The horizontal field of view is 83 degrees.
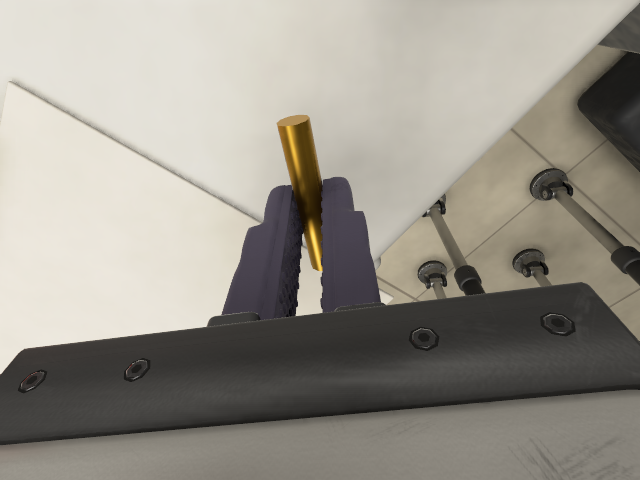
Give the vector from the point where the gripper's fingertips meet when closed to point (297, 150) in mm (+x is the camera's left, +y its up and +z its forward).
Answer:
(5, 16, -25)

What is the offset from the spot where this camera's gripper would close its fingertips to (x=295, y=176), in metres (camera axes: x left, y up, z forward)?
(0.006, 0.008, -0.019)

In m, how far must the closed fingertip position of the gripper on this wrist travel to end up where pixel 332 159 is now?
0.078

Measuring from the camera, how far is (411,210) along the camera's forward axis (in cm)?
24.2

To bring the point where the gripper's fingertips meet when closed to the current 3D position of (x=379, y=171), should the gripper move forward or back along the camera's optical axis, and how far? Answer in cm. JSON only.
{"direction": "forward", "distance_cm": 7.4}

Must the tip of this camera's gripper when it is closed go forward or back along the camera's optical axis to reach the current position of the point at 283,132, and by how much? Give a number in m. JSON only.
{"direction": "back", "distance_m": 0.028}

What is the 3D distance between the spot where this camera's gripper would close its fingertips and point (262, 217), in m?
0.101

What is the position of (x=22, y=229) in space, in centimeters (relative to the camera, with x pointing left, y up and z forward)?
(20.8, 0.7, 25.1)

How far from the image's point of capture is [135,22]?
0.181 meters

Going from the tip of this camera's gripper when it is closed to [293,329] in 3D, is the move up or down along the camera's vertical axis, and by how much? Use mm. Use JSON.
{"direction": "down", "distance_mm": 32}

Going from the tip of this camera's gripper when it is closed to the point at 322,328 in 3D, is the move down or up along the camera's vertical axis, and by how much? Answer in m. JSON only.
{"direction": "down", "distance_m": 0.032}

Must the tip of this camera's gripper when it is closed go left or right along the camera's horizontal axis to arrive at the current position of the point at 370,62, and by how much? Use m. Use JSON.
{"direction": "right", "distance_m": 0.030}

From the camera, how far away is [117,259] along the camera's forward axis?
0.265 m

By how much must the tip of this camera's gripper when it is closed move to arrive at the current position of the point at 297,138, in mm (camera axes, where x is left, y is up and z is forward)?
(5, 19, -28)

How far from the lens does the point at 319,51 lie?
18.7cm

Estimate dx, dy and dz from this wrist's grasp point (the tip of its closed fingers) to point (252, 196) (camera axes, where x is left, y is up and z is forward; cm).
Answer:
(4.1, 1.3, 8.5)

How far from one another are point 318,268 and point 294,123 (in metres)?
0.064

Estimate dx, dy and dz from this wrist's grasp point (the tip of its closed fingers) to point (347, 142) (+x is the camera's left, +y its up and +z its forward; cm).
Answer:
(-2.0, 4.2, 6.3)
